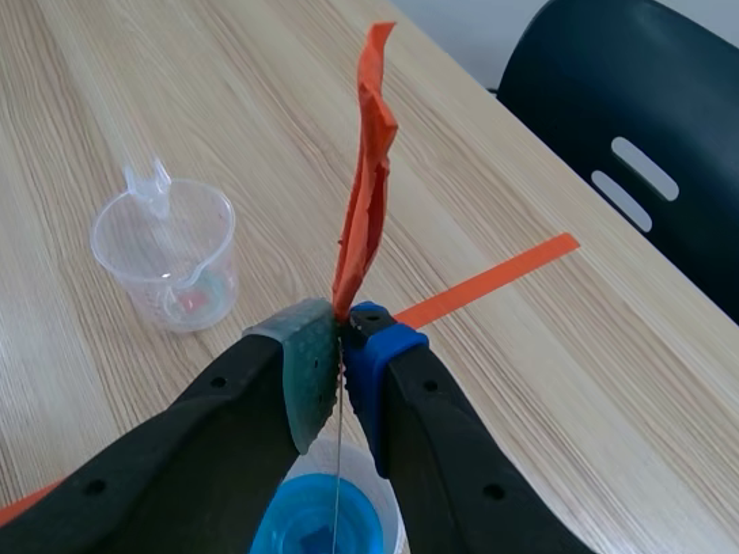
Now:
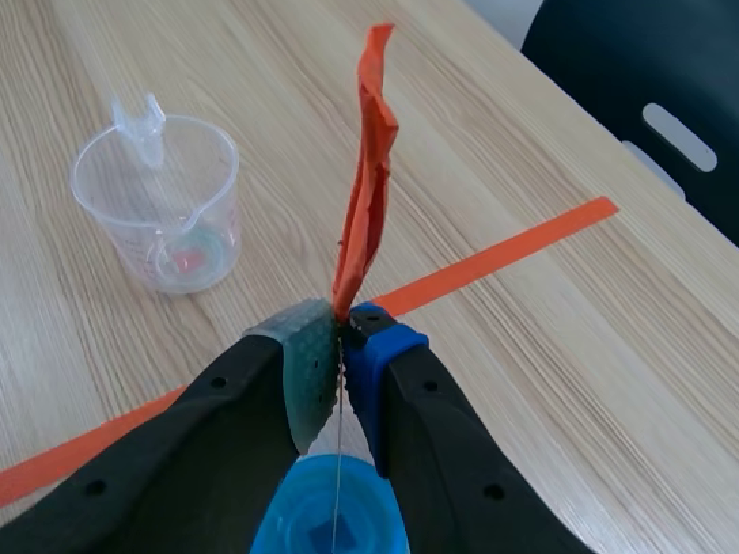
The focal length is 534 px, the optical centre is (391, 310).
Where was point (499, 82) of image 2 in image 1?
[473, 126]
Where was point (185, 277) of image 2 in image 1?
[190, 316]
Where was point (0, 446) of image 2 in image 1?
[33, 469]
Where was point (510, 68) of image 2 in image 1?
[483, 112]
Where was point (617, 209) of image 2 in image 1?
[578, 245]
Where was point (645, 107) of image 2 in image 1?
[614, 140]
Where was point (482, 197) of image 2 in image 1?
[456, 236]
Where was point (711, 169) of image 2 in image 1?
[674, 198]
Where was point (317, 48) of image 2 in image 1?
[306, 98]
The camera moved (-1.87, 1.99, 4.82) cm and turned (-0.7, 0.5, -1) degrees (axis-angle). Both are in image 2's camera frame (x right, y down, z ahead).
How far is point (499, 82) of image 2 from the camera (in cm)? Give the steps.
In image 1: (473, 126)
Lens distortion: small
Without the rotation = (473, 126) rotated by (0.7, -0.5, 1) degrees = (472, 120)
Parallax in y = 120 - 82 = 38 px
Pixels from centre = 120 - 310 = -190 px
Depth = (focal length * move down - pixels from centre * move ahead) / parallax = (534 * 1.99 - (-190) * 4.82) / 38 = (1062.66 - (-915.8)) / 38 = 1978.46 / 38 = 52.1 cm
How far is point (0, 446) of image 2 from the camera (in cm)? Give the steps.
In image 1: (33, 469)
Lens distortion: too large to triangulate
Depth: about 30.1 cm
